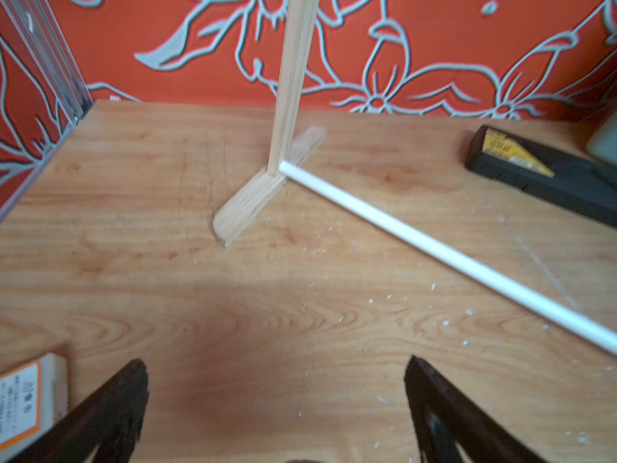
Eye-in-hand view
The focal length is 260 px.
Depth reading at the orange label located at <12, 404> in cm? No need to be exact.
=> Roughly 16 cm.
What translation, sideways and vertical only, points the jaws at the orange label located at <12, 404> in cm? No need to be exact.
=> Left by 16 cm, then down by 8 cm.
